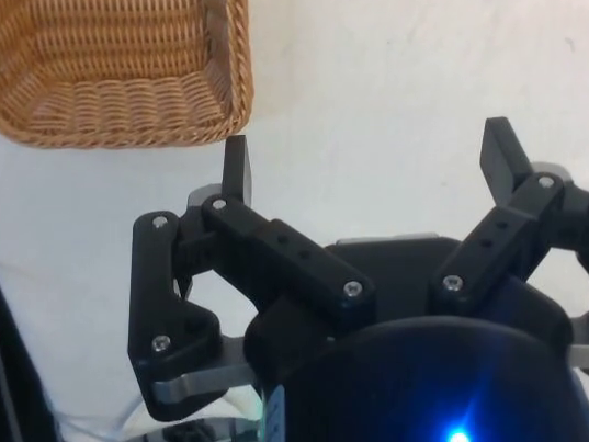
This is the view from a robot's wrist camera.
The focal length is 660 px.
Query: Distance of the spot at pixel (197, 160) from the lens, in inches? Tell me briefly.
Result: The z-distance from the camera to the spot at pixel (197, 160) is 23.6 in.
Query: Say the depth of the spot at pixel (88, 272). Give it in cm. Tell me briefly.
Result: From the lens, the spot at pixel (88, 272) is about 68.4 cm away.
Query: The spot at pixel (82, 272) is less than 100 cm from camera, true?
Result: yes
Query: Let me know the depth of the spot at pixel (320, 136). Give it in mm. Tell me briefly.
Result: From the viewpoint of this photo, the spot at pixel (320, 136) is 591 mm away.
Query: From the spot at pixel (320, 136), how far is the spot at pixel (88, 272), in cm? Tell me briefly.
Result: The spot at pixel (320, 136) and the spot at pixel (88, 272) are 28.4 cm apart.
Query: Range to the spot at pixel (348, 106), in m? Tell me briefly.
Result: The camera sees the spot at pixel (348, 106) at a depth of 0.572 m.
